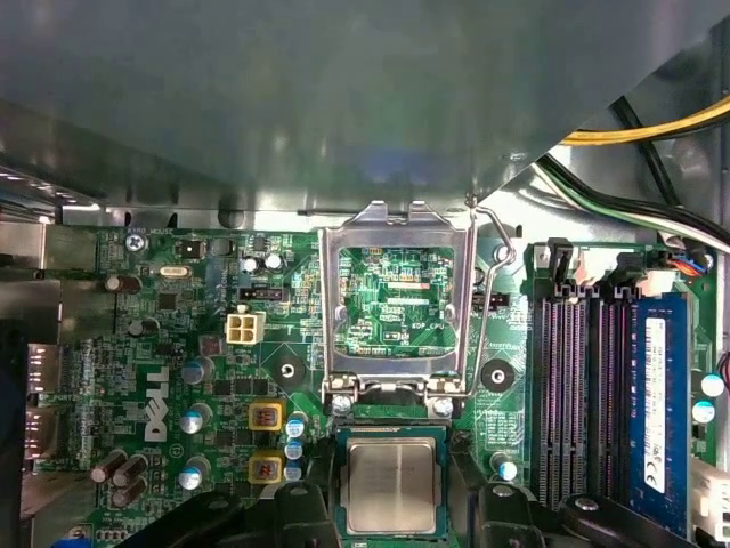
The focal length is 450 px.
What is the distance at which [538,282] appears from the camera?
162mm

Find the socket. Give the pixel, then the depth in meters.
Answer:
(394, 368), 0.157 meters

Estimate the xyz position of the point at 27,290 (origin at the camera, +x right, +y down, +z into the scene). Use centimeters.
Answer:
(-9.8, 0.3, 13.1)

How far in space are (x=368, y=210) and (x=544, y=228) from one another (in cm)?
7.6

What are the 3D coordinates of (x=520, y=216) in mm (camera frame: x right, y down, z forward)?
(60, -24, 172)

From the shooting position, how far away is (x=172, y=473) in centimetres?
15.9

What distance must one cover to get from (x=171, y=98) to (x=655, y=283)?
147mm

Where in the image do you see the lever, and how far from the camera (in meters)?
(487, 305), 0.159 meters

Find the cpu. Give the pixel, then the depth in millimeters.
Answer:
(395, 486), 152 millimeters

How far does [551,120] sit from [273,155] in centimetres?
5.8

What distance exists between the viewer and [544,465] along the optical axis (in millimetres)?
158

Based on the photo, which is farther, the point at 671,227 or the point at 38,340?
the point at 671,227

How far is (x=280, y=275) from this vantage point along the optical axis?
16.2cm

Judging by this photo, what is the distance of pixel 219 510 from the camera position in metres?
0.10

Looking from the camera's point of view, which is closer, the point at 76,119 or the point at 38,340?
the point at 76,119

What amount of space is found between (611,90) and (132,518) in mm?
188

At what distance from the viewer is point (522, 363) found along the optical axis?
16.2cm

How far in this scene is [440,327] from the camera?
0.16 meters

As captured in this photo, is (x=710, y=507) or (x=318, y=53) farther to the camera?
(x=710, y=507)

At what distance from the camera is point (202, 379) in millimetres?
155
